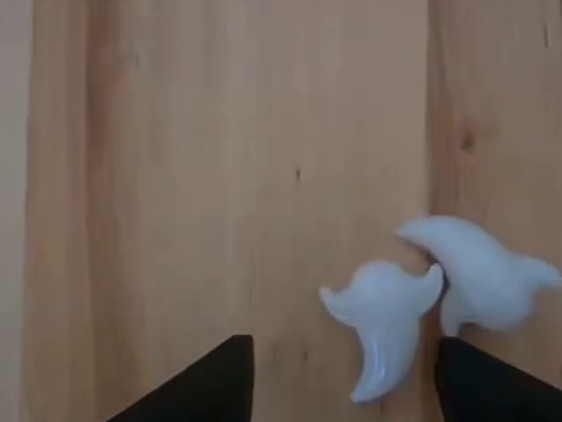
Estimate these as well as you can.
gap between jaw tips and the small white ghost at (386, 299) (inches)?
0.6in

